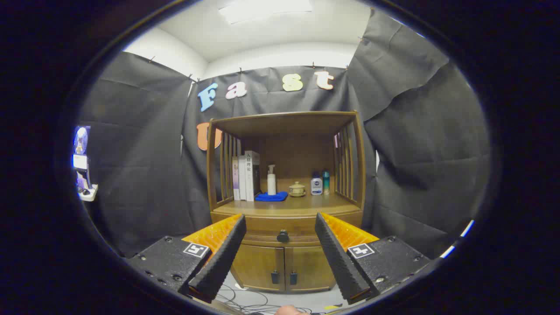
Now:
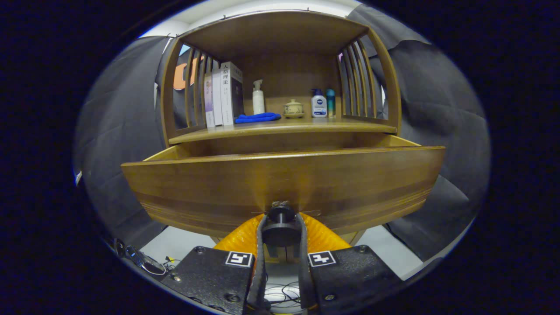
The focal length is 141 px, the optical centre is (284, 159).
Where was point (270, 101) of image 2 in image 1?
[280, 181]
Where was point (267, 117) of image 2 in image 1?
[278, 199]
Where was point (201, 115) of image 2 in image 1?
[230, 190]
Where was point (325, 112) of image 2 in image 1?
[320, 191]
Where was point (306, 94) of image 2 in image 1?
[307, 174]
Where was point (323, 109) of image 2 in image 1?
[319, 189]
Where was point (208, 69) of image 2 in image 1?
[234, 150]
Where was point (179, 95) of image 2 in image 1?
[203, 154]
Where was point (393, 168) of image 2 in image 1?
hidden
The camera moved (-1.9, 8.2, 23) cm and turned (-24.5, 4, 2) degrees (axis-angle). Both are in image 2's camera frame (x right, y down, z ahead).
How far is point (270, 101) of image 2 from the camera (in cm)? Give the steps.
Match in image 1: (280, 181)
Lens distortion: too large to triangulate
Estimated depth ≈ 54.2 cm
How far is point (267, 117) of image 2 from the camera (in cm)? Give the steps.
Match in image 1: (278, 199)
Lens distortion: too large to triangulate
Estimated depth ≈ 42.4 cm
